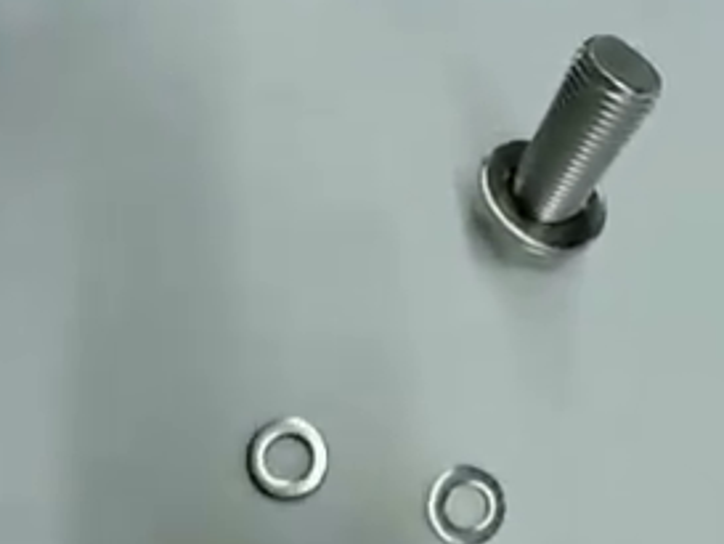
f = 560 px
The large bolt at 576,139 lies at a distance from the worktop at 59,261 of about 13.6 cm.
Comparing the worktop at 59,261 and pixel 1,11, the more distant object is pixel 1,11.
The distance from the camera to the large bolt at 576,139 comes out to 11.6 cm.
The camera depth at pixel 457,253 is 15.3 cm.
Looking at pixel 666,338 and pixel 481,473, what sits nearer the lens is pixel 481,473.
